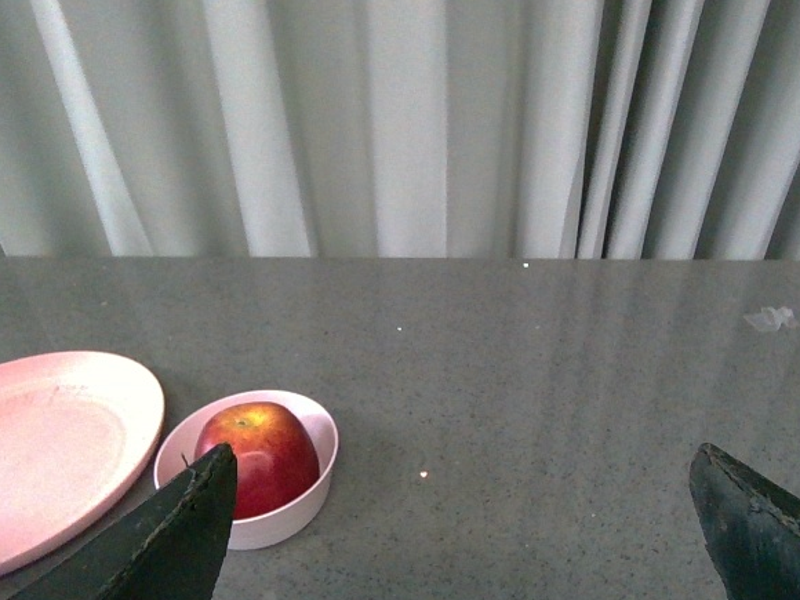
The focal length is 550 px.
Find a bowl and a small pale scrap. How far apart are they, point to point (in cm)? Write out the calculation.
Bowl: at (290, 511), depth ~ 33.6 cm
Small pale scrap: at (771, 319), depth ~ 59.0 cm
Difference in the image plane ~ 47.8 cm
Depth difference = 59.0 - 33.6 = 25.4 cm
Total distance = sqrt(difference in the image plane**2 + depth difference**2) = sqrt(47.8**2 + 25.4**2) = 54.1 cm
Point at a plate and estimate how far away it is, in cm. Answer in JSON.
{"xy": [51, 446], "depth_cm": 43.1}
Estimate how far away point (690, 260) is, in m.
0.71
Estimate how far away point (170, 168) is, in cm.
67.7
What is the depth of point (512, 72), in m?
0.60
